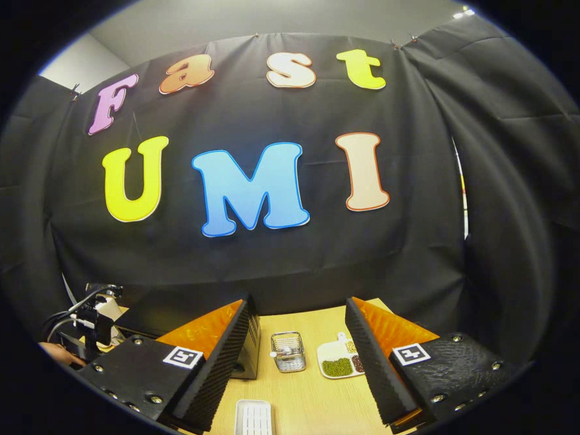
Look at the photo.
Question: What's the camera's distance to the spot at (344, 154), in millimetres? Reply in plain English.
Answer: The spot at (344, 154) appears at a camera distance of 641 millimetres.

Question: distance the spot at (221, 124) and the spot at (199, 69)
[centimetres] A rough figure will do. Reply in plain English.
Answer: The distance from the spot at (221, 124) to the spot at (199, 69) is 36 centimetres.

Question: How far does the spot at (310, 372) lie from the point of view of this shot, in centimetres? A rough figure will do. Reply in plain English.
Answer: The spot at (310, 372) appears at a camera distance of 37 centimetres.

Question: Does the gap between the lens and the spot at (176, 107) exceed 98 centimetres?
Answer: No.

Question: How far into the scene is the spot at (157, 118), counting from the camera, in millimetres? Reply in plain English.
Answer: The spot at (157, 118) is at a depth of 575 millimetres.

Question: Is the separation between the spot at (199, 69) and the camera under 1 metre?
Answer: Yes.

